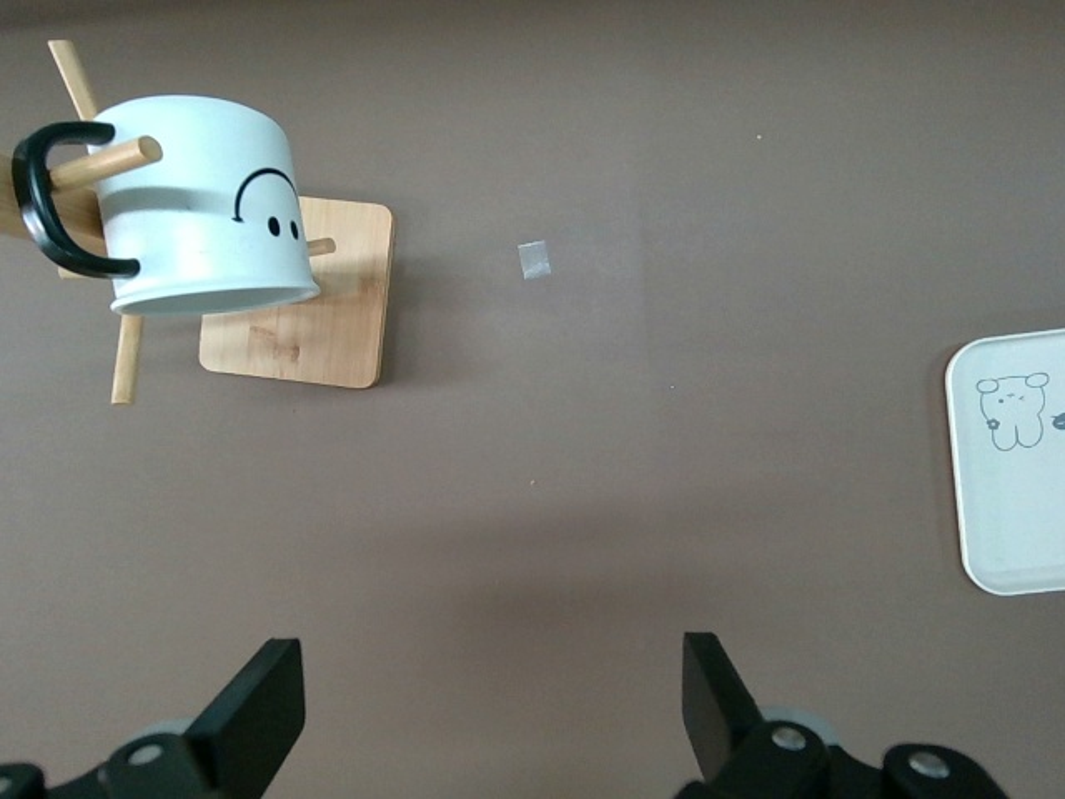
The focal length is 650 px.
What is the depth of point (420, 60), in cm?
55.8
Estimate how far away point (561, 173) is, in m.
0.556
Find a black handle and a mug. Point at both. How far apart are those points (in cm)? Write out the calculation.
Black handle: at (30, 178), depth ~ 24.7 cm
Mug: at (205, 237), depth ~ 28.3 cm
Gap across the image ~ 5.1 cm
Depth gap = 28.3 - 24.7 = 3.6 cm
Straight-line distance = sqrt(gap across the image**2 + depth gap**2) = sqrt(5.1**2 + 3.6**2) = 6.2 cm
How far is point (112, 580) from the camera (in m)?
0.595
